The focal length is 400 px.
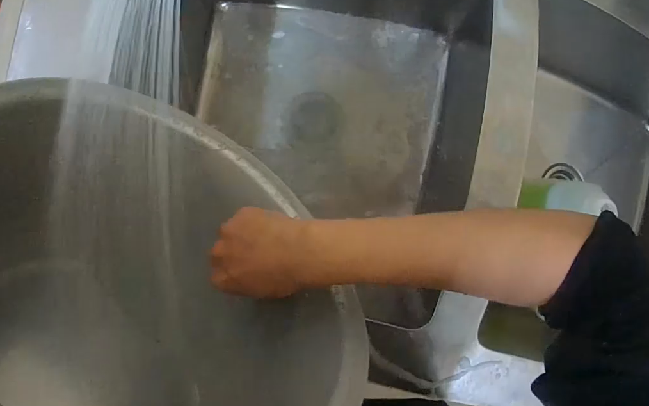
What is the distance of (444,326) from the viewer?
1.408ft

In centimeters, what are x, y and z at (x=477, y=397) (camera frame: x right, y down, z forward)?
(20.4, 22.8, 42.5)

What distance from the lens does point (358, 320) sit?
12.30 inches

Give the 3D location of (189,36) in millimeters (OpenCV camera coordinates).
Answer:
(-247, -336, 701)

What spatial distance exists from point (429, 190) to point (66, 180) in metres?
0.575

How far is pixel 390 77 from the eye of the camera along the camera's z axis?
2.255 ft

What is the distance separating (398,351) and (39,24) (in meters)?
0.674

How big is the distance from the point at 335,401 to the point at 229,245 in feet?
0.498

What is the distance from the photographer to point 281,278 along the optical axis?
0.292 metres

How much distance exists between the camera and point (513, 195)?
409 millimetres

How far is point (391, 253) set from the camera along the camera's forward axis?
258 millimetres

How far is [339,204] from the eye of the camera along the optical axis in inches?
28.96

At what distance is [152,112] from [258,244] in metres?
0.182

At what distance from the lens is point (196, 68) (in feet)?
2.368

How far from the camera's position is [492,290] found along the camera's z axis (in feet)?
0.774

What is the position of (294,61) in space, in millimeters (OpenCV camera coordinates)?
(-47, -267, 713)
